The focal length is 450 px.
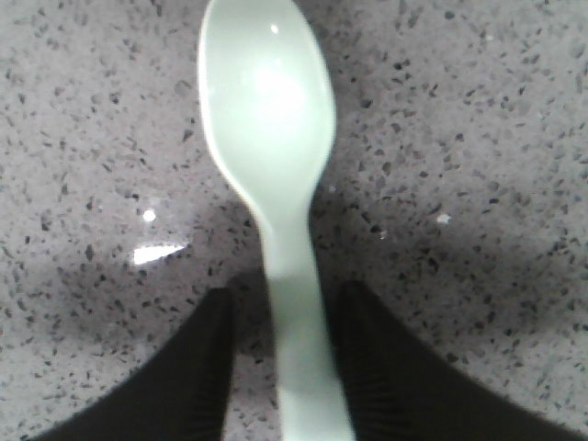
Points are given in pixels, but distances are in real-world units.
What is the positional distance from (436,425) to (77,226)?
0.11 metres

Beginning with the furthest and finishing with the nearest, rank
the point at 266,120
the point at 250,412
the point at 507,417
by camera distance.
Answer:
the point at 250,412, the point at 266,120, the point at 507,417

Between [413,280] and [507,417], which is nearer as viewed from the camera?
[507,417]

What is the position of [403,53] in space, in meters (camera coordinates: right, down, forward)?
(0.033, -0.041, 0.126)

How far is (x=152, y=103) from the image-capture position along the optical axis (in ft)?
0.42

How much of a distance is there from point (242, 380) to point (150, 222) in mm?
51

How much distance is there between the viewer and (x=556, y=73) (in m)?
0.13

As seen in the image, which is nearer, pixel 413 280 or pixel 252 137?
pixel 252 137

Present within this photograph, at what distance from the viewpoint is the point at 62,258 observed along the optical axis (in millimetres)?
134

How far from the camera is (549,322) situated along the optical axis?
135mm

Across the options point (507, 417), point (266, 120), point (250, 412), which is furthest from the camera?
point (250, 412)

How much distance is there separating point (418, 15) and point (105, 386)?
14.1cm

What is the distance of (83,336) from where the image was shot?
0.450 feet

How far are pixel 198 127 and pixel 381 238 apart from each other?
2.41 inches

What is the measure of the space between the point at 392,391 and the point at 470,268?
2.78 inches

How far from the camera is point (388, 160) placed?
130 mm

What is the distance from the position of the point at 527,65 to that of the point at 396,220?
5.5 centimetres

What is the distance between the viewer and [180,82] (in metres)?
0.13

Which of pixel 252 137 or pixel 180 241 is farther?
pixel 180 241

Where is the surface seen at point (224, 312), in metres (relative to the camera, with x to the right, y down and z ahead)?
(-0.013, 0.025, 0.102)

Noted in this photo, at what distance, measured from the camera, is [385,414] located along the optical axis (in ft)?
0.21

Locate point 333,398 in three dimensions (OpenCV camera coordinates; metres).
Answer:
(0.010, 0.039, 0.091)

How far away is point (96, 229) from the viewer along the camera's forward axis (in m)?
0.13
